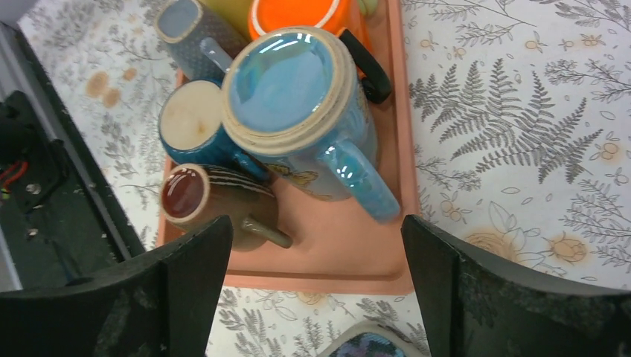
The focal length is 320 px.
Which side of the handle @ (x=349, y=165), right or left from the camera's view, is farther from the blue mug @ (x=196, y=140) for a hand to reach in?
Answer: right
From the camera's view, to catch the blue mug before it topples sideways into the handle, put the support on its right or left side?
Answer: right
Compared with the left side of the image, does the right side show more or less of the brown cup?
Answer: less
